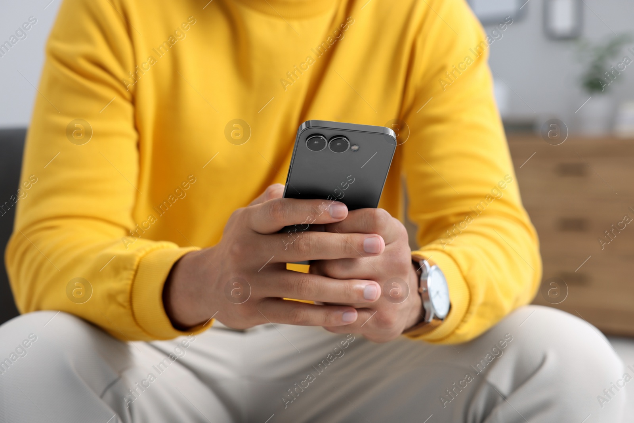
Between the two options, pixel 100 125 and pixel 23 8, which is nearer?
pixel 100 125

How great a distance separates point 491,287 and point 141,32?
0.61m

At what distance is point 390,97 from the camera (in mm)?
734

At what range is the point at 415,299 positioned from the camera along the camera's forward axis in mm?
501

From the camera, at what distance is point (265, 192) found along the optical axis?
1.55 ft

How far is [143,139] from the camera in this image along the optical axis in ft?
2.24

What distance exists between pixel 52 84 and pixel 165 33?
177 millimetres

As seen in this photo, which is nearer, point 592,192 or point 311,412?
point 311,412

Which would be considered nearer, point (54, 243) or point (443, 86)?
point (54, 243)

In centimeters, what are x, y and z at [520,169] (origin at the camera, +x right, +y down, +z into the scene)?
(72, -15, 161)

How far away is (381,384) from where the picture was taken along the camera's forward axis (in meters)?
0.56

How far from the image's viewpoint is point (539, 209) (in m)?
1.60

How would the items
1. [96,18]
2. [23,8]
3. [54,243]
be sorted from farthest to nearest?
[23,8] → [96,18] → [54,243]

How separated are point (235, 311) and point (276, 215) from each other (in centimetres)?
12

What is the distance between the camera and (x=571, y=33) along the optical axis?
6.12 feet

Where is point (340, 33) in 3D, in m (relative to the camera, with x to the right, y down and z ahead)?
(0.04, -0.29, 0.75)

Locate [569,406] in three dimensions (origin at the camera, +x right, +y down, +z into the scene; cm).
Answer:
(25, 19, 45)

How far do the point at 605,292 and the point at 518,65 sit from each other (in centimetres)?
103

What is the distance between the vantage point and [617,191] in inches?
57.6

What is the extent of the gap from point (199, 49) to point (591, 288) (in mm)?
1461

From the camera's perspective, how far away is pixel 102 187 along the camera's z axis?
619mm

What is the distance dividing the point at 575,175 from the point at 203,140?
52.7 inches

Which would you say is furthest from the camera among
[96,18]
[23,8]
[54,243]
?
[23,8]
